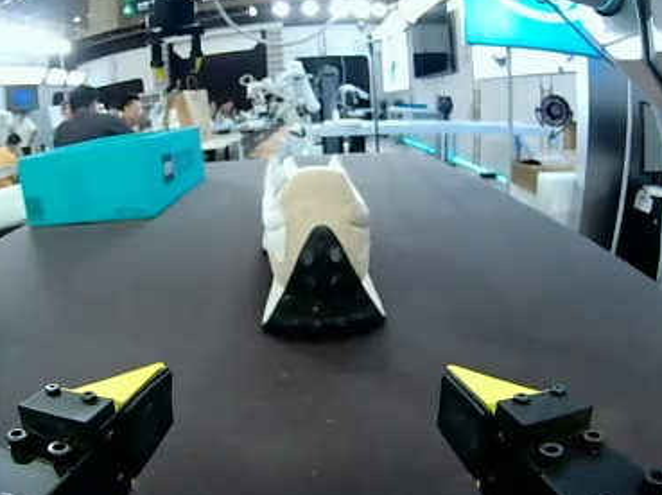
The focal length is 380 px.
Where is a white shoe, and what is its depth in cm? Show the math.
Location: (314, 214)
Opposite edges: (323, 165), (323, 332)
Span in pixels = 332 - 165 = 167 px
Physical span: about 11.7 cm
Distance from the camera = focal length * physical span / span in pixels = 380 * 11.7 / 167 = 26.6 cm
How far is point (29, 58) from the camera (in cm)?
468.5
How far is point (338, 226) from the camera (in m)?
0.26
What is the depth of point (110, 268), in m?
0.42
